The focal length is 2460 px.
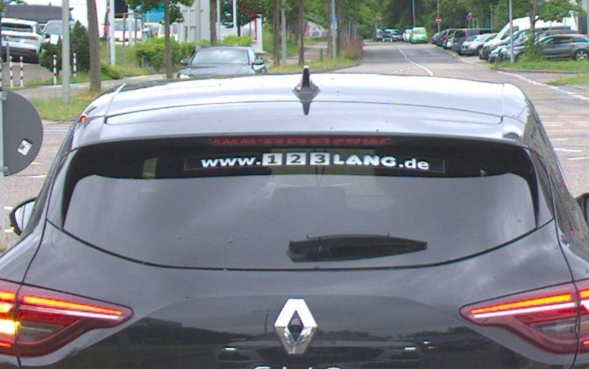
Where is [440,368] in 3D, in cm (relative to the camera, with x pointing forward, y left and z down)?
(535, -32, 40)

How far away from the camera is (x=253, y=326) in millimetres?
5392

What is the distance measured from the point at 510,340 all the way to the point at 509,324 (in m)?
0.13

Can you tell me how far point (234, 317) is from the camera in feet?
17.7

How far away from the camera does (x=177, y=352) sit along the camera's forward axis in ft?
17.5

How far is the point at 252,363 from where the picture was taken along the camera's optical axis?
5.39m

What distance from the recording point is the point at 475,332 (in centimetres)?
542

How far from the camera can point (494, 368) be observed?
5.37 metres

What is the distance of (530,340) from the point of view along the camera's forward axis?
5.41 meters

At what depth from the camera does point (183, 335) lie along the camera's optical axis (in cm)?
543

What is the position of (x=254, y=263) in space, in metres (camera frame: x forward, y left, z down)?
(5.37, 0.09, 0.17)

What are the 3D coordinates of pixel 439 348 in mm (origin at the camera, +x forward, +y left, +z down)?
(5391, -316, 355)

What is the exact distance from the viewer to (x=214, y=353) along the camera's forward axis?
5.35m

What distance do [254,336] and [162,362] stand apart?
0.21 m
